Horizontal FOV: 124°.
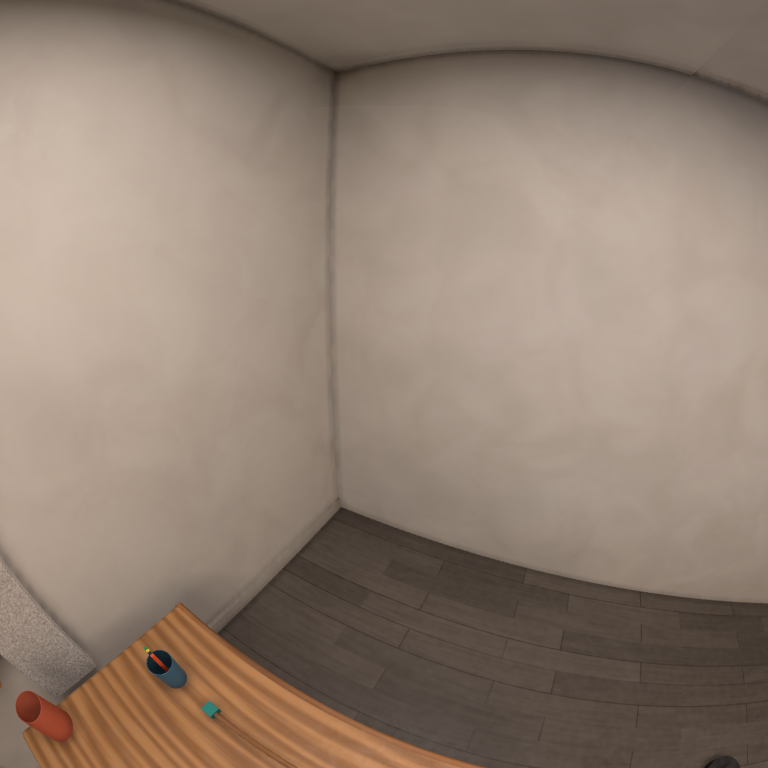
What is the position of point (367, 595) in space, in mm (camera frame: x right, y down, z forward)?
(-89, 1139, 1683)

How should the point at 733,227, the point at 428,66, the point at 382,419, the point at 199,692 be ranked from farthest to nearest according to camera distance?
1. the point at 382,419
2. the point at 428,66
3. the point at 733,227
4. the point at 199,692

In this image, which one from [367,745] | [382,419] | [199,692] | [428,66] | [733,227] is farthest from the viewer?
[382,419]

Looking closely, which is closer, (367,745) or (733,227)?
(367,745)

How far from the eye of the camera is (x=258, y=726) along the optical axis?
0.540 metres

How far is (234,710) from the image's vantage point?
569 millimetres

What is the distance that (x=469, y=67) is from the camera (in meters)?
1.077

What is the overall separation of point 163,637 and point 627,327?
197.6 cm

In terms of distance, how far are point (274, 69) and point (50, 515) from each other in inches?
71.21

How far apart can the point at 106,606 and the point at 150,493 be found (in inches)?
19.68

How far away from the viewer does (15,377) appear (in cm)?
56.1

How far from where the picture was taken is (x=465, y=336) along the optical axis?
1554 mm

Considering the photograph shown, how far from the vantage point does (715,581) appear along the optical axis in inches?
48.64

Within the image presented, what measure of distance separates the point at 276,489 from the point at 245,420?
474 mm

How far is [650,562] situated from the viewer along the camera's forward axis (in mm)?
1433

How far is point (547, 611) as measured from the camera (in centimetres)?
151.7

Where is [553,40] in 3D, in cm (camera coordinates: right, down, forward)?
(66.6, -135.0, 81.1)

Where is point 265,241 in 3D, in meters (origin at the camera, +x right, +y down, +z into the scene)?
(-0.481, -0.578, 1.311)

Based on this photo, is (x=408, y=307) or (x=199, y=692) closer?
(x=199, y=692)

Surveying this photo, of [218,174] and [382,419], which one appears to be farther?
[382,419]

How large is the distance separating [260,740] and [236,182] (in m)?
1.718

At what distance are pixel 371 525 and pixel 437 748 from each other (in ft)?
4.761

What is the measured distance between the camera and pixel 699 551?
126.5 centimetres
